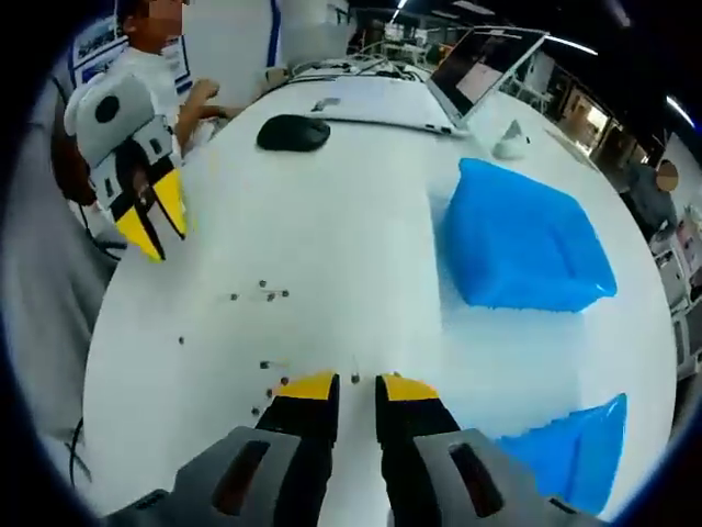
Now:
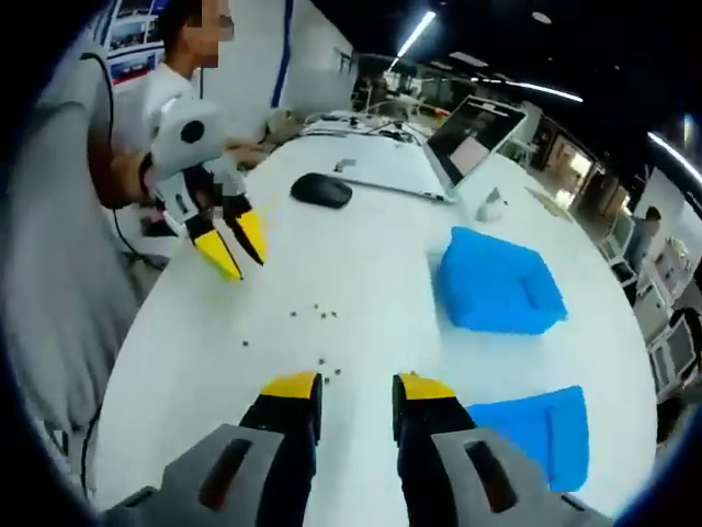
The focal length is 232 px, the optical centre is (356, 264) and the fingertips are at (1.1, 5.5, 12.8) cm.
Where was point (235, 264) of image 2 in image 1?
[155, 242]
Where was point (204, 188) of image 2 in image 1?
[141, 163]
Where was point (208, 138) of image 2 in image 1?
[123, 111]
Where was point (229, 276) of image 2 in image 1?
[151, 257]
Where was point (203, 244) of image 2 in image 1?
[122, 227]
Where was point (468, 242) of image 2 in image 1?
[484, 179]
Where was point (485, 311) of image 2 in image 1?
[508, 276]
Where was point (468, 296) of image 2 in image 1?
[486, 256]
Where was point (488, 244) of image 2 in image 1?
[511, 183]
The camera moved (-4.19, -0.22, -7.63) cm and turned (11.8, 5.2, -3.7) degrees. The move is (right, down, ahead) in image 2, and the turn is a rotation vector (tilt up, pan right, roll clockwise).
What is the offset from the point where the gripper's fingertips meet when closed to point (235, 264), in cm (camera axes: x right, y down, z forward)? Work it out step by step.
In image 1: (155, 242)
Lens distortion: too large to triangulate
Depth ≈ 16.7 cm
Right of the camera ≈ -9.7 cm
Down from the camera ≈ -0.1 cm
From the fingertips = (right, down, depth) - fingertips = (-9.7, -0.1, 16.7) - (1.1, 5.5, 12.8) = (-10.8, -5.6, 3.9) cm
Between the fingers? no
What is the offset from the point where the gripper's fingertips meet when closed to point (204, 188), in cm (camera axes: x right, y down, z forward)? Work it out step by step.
In image 1: (141, 163)
Lens distortion: too large to triangulate
Depth ≈ 18.8 cm
Right of the camera ≈ -15.4 cm
Down from the camera ≈ -7.7 cm
From the fingertips = (right, down, depth) - fingertips = (-15.4, -7.7, 18.8) - (1.1, 5.5, 12.8) = (-16.5, -13.2, 6.0) cm
Between the fingers? no
